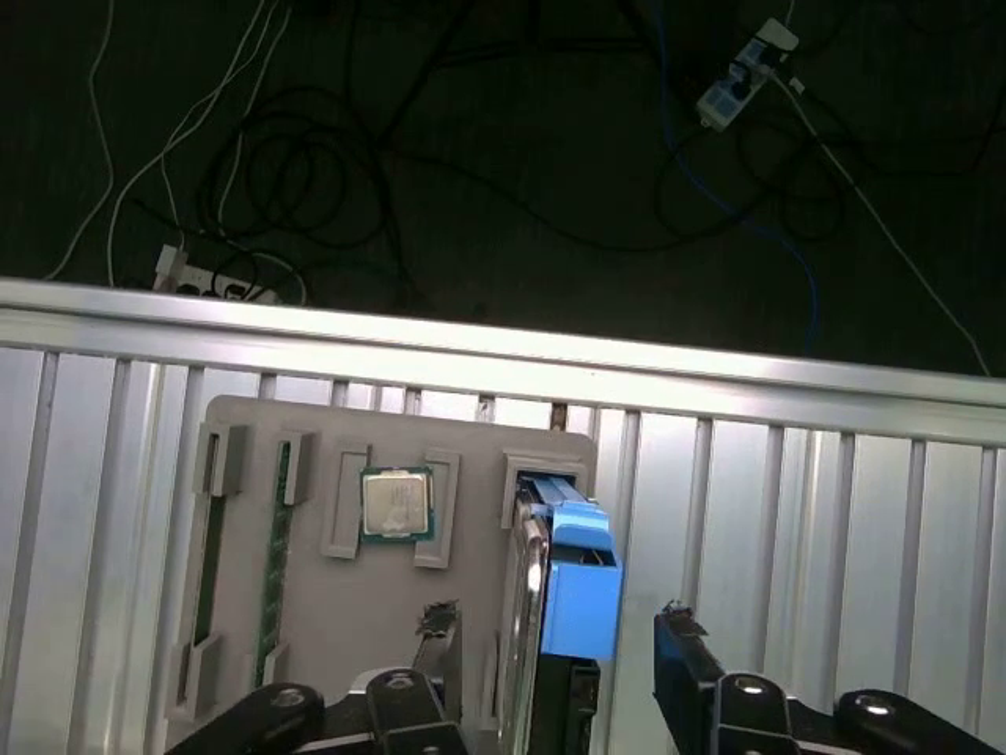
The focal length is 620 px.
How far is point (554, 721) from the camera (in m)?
0.179
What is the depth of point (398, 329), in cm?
33.7
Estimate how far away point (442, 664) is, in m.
0.116
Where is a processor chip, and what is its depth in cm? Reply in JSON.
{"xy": [396, 494], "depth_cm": 31.4}
